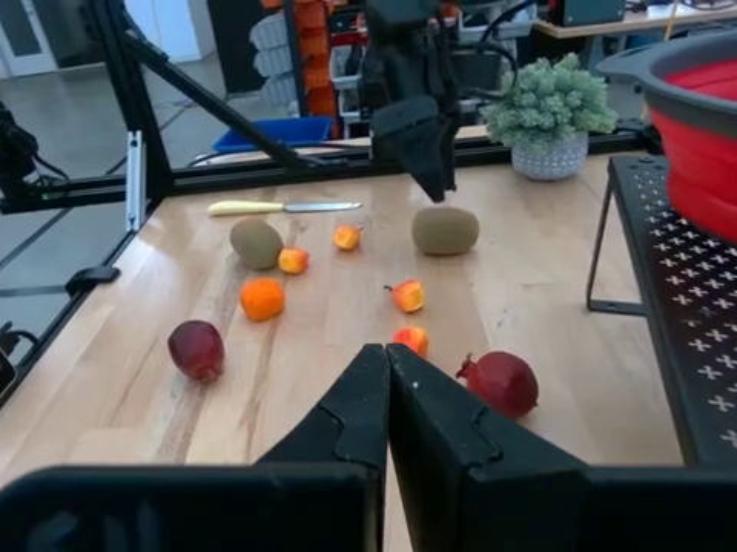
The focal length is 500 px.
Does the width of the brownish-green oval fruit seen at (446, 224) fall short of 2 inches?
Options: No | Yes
No
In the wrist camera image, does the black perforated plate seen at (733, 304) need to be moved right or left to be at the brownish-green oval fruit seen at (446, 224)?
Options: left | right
left
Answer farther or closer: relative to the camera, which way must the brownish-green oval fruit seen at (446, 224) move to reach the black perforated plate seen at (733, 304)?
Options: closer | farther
closer
